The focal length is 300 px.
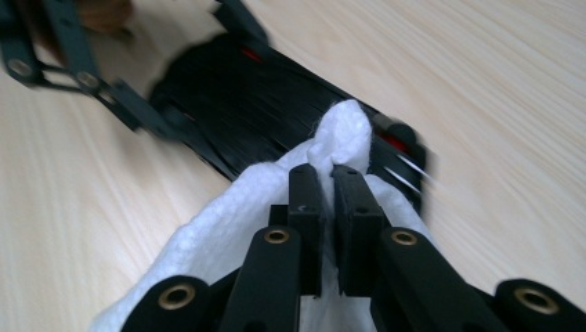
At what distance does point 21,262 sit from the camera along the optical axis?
0.140 m

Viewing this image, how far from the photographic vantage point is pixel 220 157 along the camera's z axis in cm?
14.2

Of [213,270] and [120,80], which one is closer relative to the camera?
[213,270]

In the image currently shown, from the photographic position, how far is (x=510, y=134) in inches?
6.89

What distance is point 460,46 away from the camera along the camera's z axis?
0.704 feet

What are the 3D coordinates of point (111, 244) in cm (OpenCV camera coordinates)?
(-8.7, 3.8, 14.4)

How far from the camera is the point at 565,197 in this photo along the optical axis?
0.508 feet

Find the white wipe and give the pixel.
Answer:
(228, 208)

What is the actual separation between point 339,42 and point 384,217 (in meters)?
0.179

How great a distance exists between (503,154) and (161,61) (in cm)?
22.4

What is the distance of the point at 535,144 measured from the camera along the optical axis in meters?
0.172

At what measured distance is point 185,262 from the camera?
8.3 centimetres

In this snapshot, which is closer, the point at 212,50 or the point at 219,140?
the point at 219,140

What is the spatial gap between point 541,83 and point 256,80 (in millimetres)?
186

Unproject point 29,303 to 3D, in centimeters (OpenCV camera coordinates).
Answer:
(-11.5, 6.0, 13.1)

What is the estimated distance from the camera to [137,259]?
5.53 inches

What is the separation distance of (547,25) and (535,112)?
9.5 centimetres

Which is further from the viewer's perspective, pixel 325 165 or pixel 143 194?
pixel 143 194
